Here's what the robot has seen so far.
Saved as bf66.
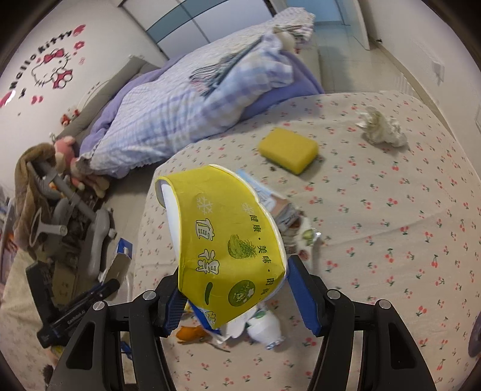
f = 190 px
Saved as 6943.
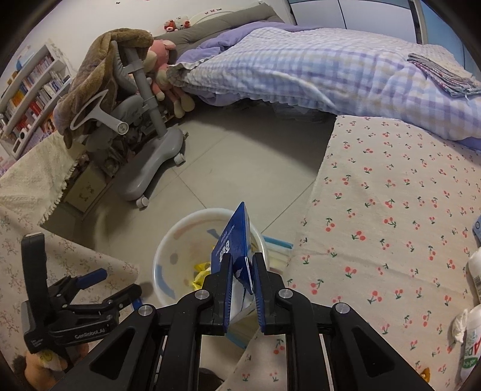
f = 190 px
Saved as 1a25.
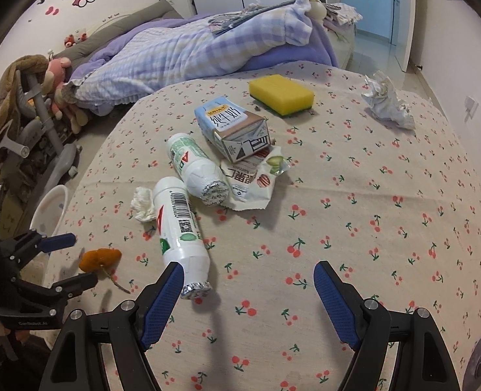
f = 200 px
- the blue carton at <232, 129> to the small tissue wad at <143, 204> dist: 5 inches
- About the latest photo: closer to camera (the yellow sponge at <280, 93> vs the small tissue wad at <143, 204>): the small tissue wad
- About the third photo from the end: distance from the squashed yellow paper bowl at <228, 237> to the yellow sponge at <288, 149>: 9 inches
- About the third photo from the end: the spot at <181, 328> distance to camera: 10 inches
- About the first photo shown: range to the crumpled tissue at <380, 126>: 8 inches
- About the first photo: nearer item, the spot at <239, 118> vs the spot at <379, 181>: the spot at <379, 181>
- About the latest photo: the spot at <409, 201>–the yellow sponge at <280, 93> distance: 8 inches
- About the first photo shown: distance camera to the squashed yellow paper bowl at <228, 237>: 4 inches
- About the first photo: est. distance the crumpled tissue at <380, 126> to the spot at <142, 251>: 21 inches
